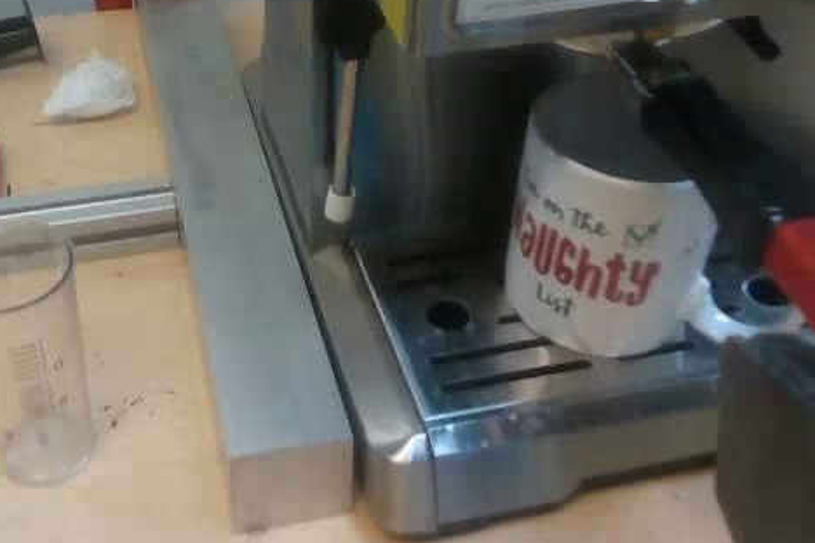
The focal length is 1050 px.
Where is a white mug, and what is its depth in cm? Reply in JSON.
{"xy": [610, 241], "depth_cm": 40.6}
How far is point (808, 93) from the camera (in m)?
0.517
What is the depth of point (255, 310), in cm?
47.7
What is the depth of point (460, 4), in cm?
30.9
